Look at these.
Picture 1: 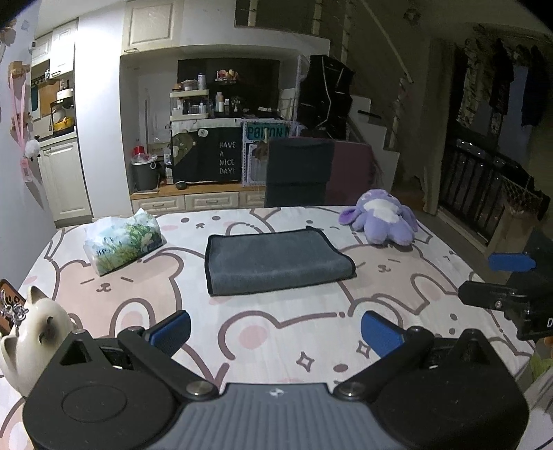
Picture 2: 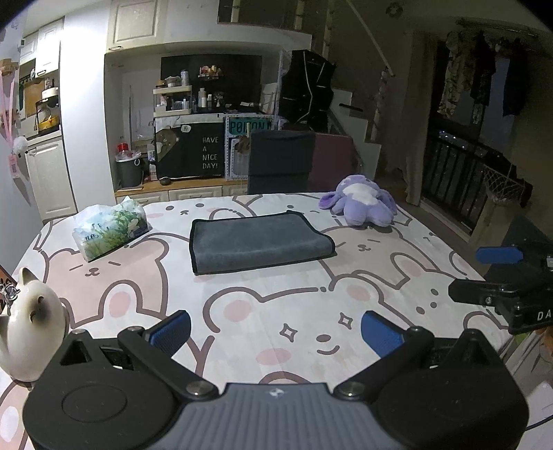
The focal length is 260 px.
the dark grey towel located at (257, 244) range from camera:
0.551 metres
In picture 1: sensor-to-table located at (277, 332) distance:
0.409 metres
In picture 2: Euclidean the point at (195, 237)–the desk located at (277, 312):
0.262 metres
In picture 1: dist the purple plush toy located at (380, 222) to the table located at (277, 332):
0.413 metres
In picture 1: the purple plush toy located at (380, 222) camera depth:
0.635 metres
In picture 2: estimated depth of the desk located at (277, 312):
0.422 metres
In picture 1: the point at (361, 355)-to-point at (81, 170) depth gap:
1.359 metres
